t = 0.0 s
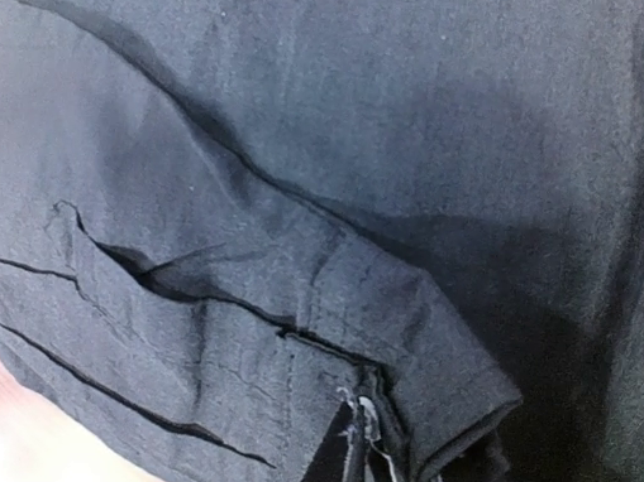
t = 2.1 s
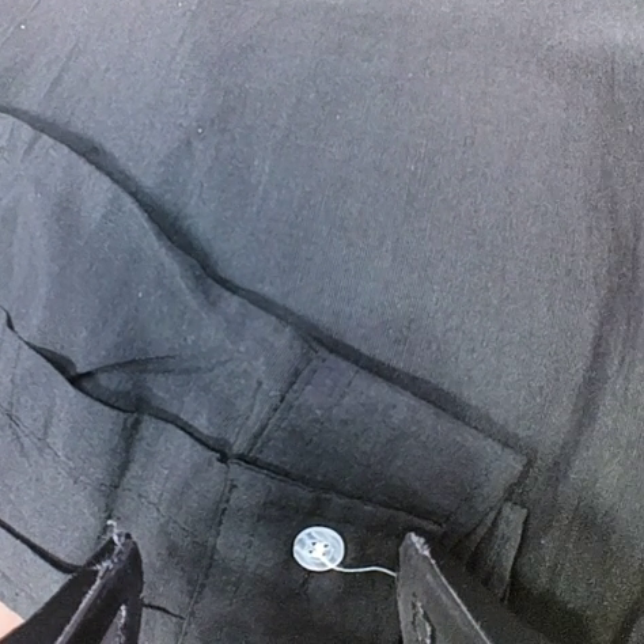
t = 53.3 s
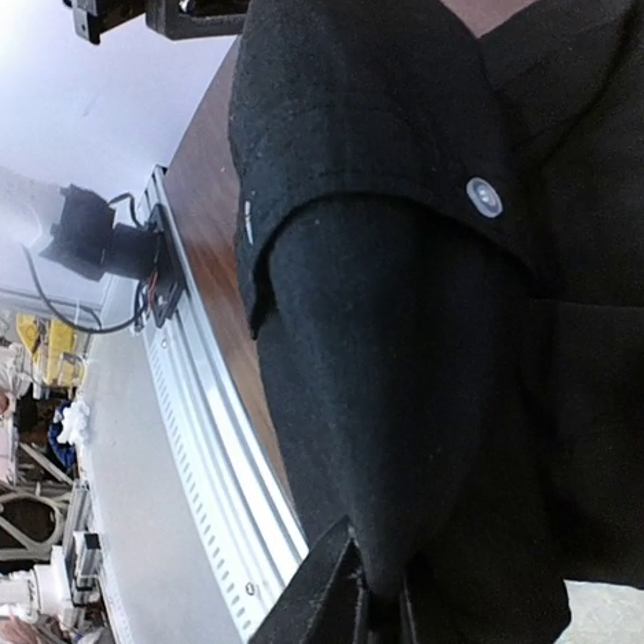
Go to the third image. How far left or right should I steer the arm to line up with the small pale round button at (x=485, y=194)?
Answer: Right 2.6 cm.
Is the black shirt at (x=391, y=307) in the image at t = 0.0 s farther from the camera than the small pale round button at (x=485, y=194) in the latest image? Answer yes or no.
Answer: No.
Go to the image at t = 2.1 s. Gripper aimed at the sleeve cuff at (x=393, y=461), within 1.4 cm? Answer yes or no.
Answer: No.
